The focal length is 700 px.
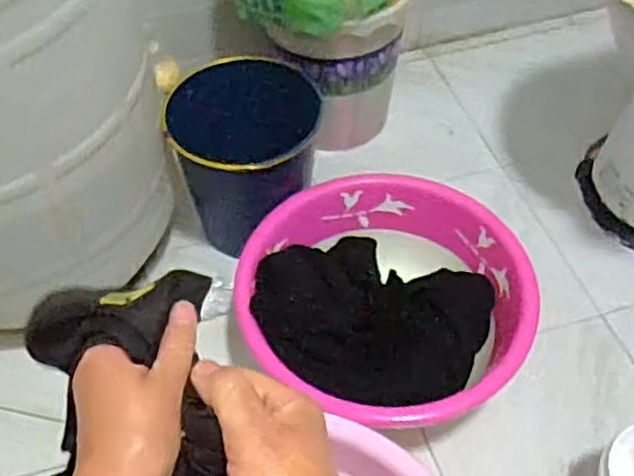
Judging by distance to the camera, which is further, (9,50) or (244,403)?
(9,50)

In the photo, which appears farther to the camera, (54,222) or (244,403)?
(54,222)

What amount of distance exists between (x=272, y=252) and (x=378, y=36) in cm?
34.8

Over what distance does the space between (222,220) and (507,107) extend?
0.542m

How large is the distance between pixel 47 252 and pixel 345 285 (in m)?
0.382

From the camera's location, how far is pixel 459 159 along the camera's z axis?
3.879 ft

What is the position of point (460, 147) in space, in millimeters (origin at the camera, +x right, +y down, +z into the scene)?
(240, -152, 1196)

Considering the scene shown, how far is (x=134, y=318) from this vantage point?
1.233 ft

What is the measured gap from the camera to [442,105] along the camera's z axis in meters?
1.249

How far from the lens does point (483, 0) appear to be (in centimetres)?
125.8

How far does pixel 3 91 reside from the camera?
2.071 ft

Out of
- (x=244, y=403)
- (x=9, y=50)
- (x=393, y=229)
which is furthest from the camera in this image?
(x=393, y=229)

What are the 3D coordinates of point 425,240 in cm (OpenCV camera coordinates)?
(15.0, 0.5, 98.4)

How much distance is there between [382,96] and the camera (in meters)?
1.153

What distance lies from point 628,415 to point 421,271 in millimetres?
307

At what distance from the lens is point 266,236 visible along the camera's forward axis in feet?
2.974

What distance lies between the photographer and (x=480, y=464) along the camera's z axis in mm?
859

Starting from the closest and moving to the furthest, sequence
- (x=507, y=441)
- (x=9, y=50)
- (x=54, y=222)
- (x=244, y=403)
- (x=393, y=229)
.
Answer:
(x=244, y=403), (x=9, y=50), (x=54, y=222), (x=507, y=441), (x=393, y=229)

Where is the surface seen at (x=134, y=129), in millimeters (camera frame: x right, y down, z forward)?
(-214, -127, 807)

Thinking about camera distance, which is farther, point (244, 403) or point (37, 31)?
point (37, 31)

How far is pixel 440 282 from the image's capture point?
0.929 meters

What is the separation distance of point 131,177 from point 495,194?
58.7 centimetres

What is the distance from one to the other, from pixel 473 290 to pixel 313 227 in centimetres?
23.0
